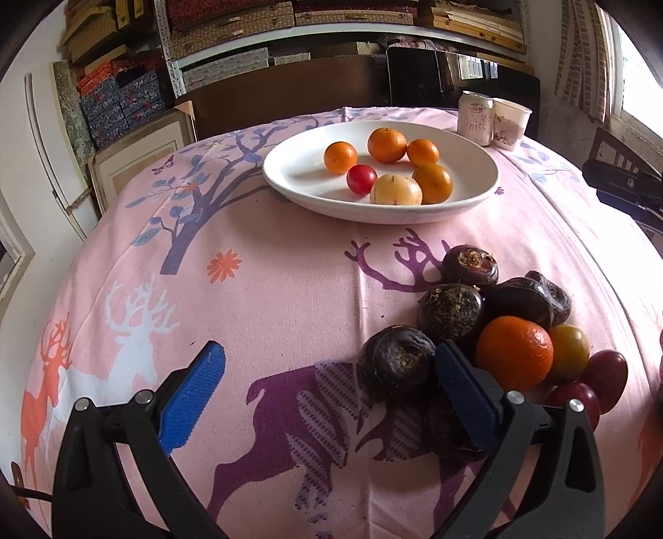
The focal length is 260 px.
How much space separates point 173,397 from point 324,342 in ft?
0.302

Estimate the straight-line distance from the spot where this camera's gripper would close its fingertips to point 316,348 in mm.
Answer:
15

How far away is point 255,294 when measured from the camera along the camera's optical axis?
0.171 metres

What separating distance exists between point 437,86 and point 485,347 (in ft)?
8.870

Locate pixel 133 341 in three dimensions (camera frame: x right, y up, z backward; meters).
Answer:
(-0.150, -0.053, -0.149)

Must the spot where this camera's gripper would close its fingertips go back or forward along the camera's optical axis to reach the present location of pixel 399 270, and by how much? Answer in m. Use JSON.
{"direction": "forward", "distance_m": 0.043}

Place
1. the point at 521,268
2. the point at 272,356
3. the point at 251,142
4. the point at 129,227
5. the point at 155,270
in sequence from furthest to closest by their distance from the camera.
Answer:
1. the point at 251,142
2. the point at 129,227
3. the point at 155,270
4. the point at 521,268
5. the point at 272,356

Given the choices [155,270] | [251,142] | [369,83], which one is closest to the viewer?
[155,270]

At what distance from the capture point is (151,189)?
1.120ft

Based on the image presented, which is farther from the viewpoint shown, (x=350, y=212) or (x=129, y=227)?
(x=129, y=227)

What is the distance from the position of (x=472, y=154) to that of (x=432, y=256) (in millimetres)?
176

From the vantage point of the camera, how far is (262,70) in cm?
79.1

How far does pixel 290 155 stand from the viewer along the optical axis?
0.930ft

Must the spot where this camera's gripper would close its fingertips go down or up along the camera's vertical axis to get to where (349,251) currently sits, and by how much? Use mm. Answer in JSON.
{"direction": "up", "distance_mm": 51}

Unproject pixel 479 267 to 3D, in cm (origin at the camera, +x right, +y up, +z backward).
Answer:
(9.6, 0.4, -14.3)

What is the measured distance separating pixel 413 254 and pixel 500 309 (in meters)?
0.080

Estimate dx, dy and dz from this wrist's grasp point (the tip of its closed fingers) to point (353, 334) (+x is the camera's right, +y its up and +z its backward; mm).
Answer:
(15, -1, -14)

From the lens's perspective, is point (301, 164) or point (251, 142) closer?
point (301, 164)

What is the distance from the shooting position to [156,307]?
17.2 cm

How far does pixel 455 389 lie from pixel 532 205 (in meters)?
0.256

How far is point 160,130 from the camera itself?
31.70 inches

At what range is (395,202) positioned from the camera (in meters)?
0.173

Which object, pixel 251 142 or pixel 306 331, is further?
pixel 251 142

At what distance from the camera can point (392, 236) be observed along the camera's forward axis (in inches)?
7.75

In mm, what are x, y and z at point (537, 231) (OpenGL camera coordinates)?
(207, 41, -188)

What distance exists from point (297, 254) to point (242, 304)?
56 millimetres

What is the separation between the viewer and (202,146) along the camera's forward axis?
0.432 metres
